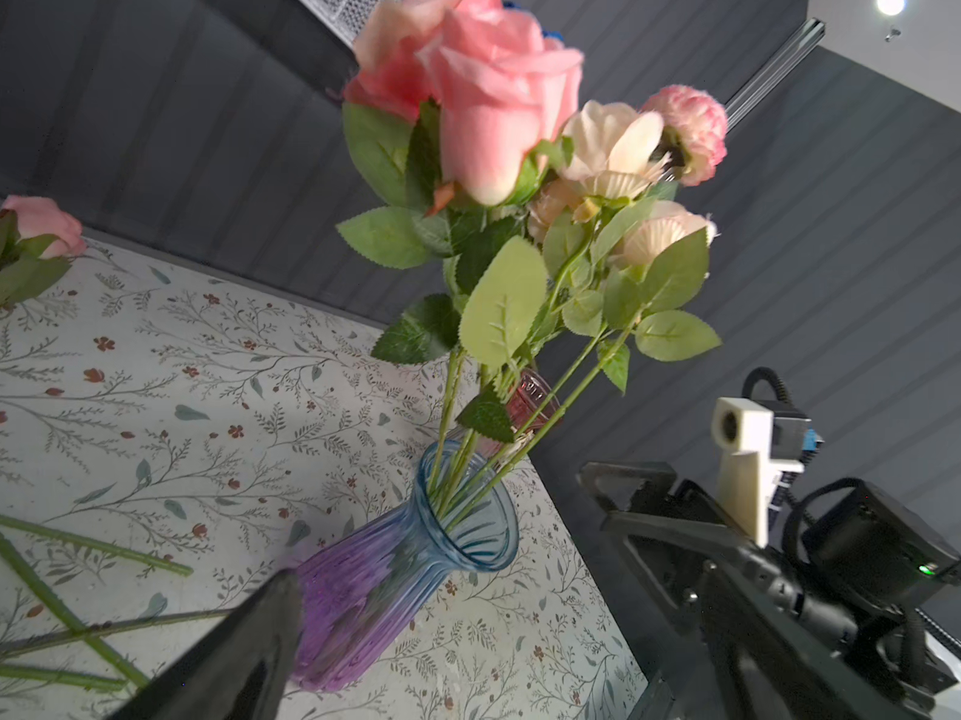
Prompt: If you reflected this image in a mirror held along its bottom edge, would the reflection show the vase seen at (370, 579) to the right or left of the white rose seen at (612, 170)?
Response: Left.

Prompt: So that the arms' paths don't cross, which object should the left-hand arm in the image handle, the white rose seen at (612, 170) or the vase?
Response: The vase.

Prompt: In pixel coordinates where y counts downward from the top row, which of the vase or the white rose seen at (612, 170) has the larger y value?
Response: The vase.

